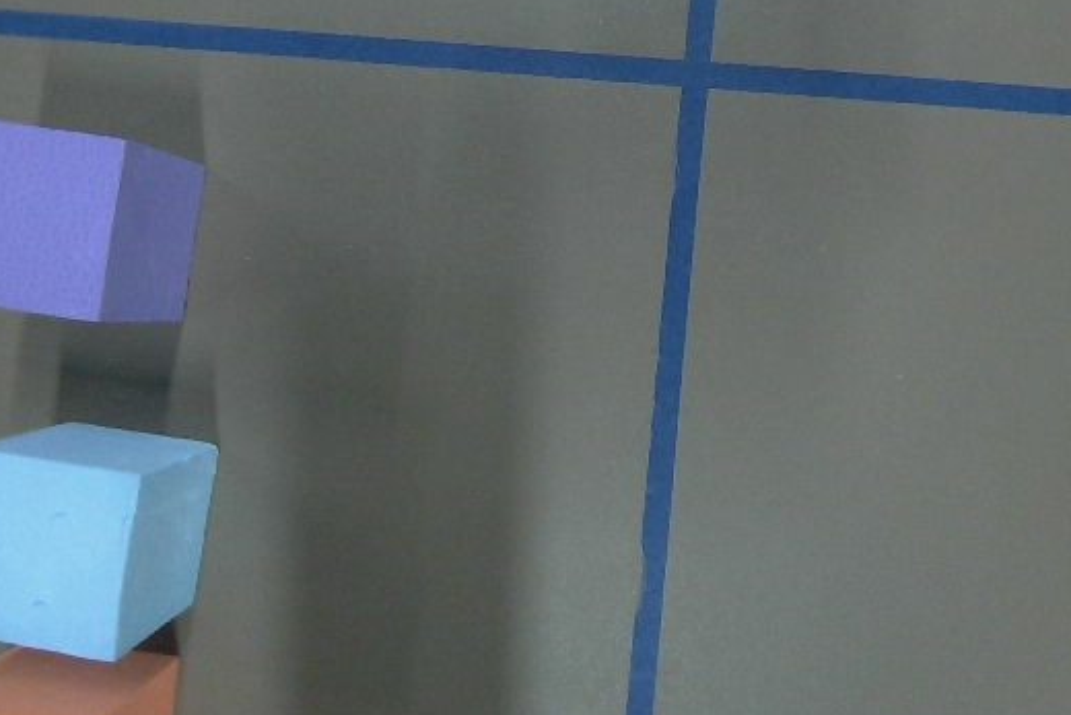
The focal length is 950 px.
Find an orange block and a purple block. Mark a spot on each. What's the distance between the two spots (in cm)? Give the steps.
Orange block: pixel (36, 709), depth ≈ 31.0 cm
Purple block: pixel (58, 223), depth ≈ 30.8 cm
Difference across the image ≈ 15.9 cm
Depth difference = 31.0 - 30.8 = 0.2 cm
Total distance = sqrt(difference across the image^2 + depth difference^2) = sqrt(15.9^2 + 0.2^2) = 15.9 cm
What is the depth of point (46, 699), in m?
0.32
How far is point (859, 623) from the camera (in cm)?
35.3
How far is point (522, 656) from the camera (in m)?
0.36
